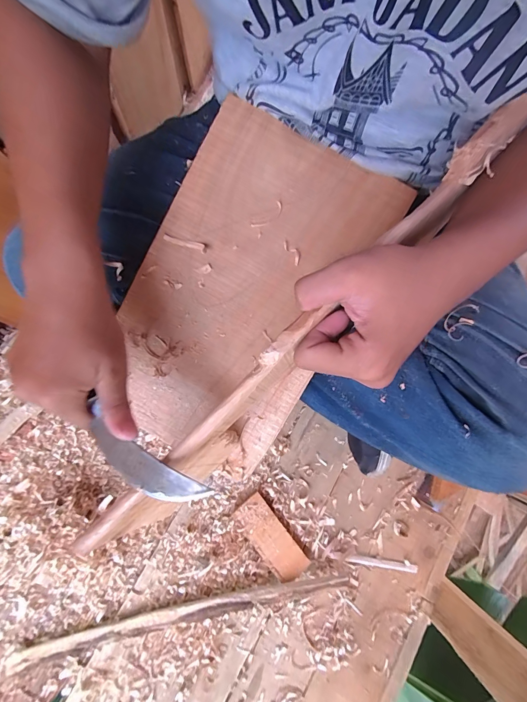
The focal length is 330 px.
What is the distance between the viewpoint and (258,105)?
12.04 inches

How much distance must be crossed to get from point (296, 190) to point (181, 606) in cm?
51.7

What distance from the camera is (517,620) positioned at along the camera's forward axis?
72.2cm

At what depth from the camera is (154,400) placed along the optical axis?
0.34 meters

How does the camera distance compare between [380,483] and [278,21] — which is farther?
[380,483]

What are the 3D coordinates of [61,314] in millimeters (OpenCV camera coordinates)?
(-141, -26, 232)

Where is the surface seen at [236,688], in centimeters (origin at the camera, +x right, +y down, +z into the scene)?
(-3.5, 43.6, 42.9)

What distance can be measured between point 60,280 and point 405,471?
19.35 inches

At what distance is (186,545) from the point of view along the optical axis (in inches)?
17.95

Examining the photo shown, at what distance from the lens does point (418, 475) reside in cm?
48.9

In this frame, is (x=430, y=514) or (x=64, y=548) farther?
(x=430, y=514)

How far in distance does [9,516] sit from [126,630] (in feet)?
0.70

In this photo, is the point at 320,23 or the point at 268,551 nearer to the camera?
the point at 320,23

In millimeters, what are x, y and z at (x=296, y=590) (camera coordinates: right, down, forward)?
(42, 308, 429)

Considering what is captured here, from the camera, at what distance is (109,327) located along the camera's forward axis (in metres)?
0.24

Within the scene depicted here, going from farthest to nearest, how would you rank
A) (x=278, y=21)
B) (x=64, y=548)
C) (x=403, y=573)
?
(x=403, y=573), (x=64, y=548), (x=278, y=21)

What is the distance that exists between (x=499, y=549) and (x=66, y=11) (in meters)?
2.03

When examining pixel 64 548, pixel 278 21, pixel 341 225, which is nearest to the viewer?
pixel 278 21

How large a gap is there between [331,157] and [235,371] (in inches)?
8.68

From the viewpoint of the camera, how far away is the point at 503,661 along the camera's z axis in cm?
33.2

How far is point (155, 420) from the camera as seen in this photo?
1.116 ft

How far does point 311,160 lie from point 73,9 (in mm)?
199

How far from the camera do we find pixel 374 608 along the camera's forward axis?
454mm
